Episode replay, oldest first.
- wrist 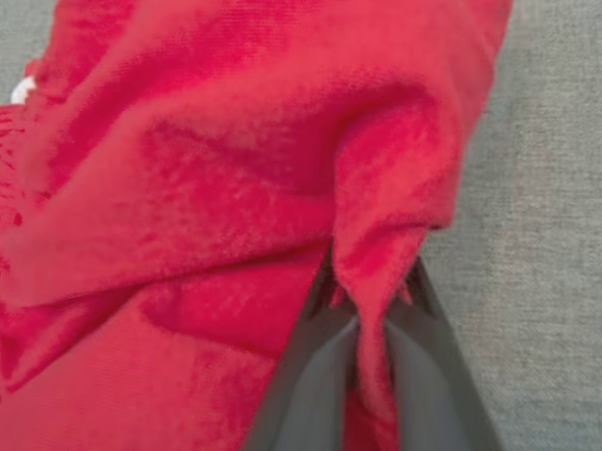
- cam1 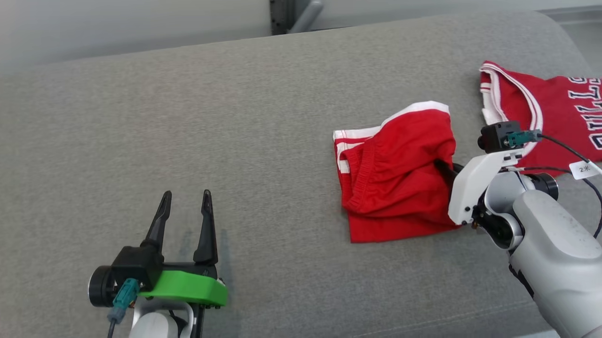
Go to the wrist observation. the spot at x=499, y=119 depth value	14.4 centimetres.
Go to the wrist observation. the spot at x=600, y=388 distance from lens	11.9 centimetres.
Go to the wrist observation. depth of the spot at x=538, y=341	12.6 centimetres.
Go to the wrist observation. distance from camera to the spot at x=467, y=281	13.4 centimetres.
